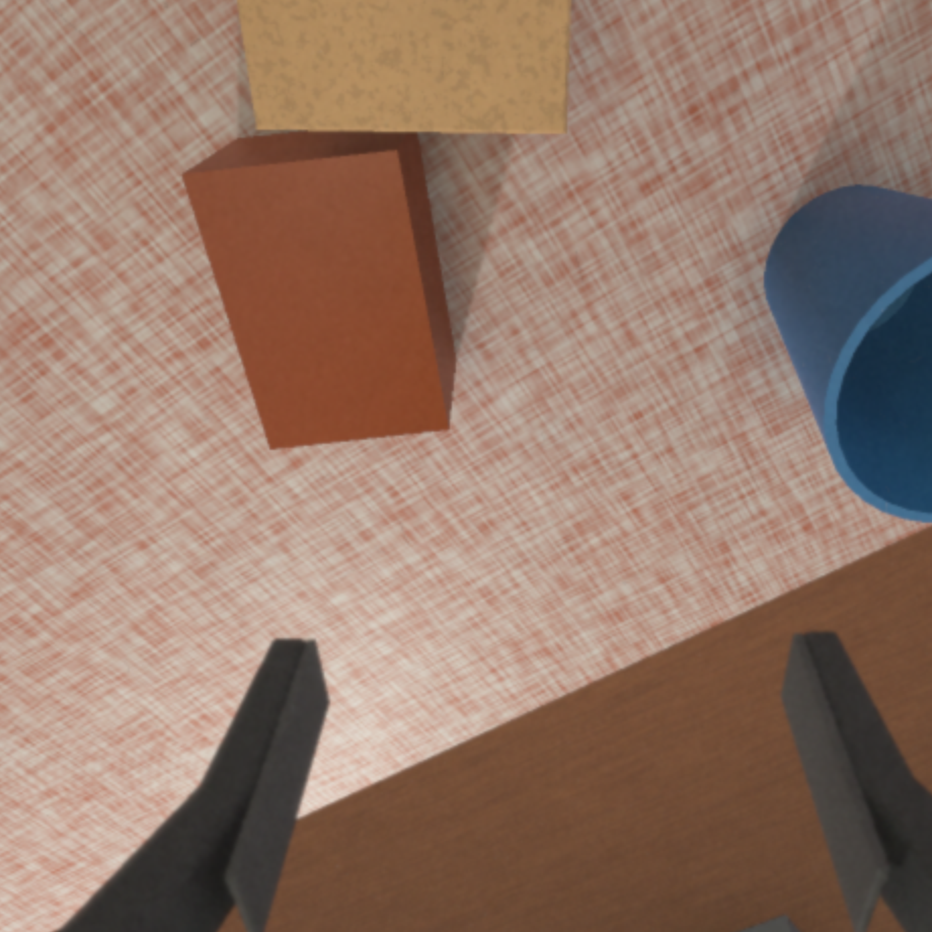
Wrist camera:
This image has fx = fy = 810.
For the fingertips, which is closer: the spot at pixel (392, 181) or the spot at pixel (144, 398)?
The spot at pixel (392, 181)

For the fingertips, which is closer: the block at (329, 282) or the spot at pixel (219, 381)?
The block at (329, 282)

